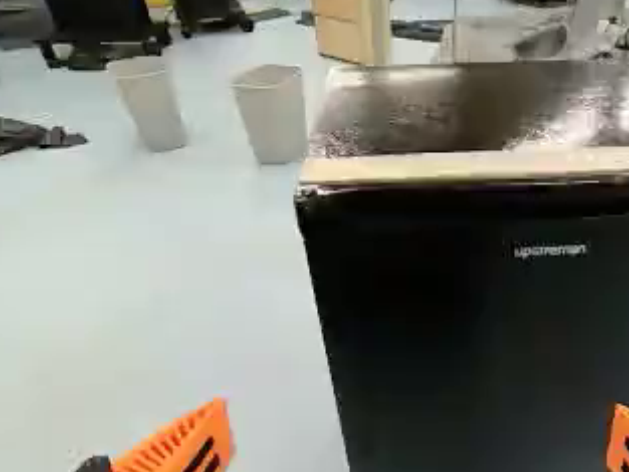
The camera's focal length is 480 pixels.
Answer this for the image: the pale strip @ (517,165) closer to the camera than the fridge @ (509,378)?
Yes.
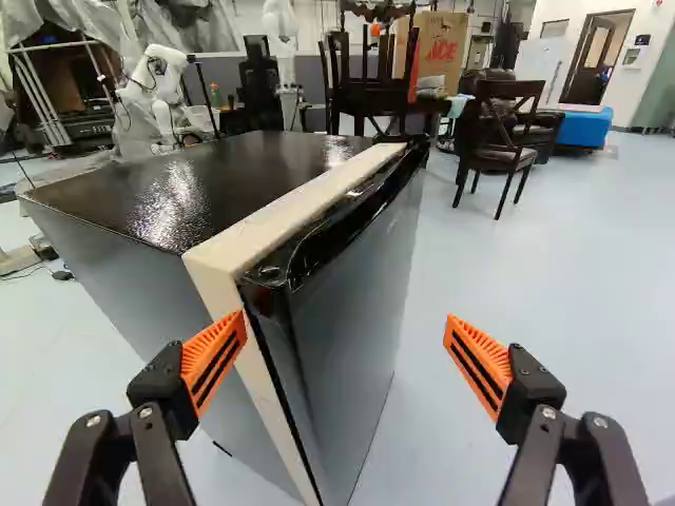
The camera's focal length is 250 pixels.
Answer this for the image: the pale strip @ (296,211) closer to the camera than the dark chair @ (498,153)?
Yes.
